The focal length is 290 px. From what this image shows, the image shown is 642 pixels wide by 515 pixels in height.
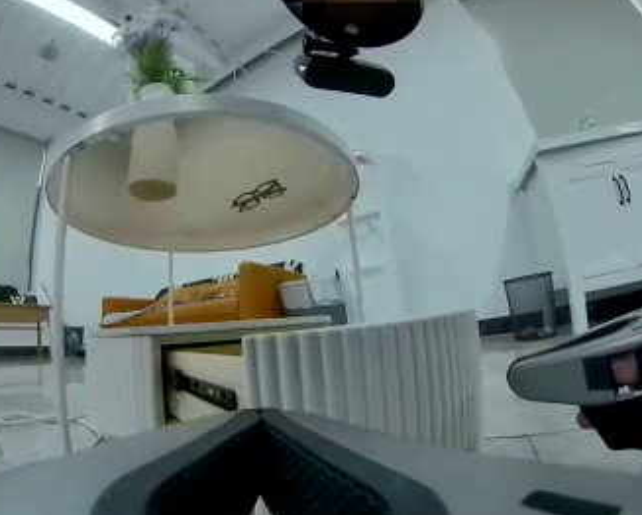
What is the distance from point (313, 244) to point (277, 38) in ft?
6.567

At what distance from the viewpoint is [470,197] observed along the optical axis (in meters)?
1.787

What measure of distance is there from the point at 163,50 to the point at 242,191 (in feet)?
1.109

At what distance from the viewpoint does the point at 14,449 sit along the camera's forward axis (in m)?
0.278

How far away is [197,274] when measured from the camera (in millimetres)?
2602

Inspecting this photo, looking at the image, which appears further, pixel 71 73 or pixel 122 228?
pixel 71 73

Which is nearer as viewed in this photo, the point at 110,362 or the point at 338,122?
the point at 110,362

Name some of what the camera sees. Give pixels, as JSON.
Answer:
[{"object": "orange sofa", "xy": [226, 291]}]

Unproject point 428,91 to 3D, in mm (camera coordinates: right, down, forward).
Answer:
(799, -1158, 1957)

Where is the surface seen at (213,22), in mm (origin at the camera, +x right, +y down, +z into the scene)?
(-915, -2256, 2251)

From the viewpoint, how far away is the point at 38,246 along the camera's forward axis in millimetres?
2347

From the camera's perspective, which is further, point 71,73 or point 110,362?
point 71,73

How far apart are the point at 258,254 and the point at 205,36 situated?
2240 mm

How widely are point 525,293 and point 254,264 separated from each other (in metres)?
1.338

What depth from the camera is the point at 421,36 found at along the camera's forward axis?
2.021 metres

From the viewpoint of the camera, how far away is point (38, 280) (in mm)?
2272

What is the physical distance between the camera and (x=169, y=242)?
720 millimetres

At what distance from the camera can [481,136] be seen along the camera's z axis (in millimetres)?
1790
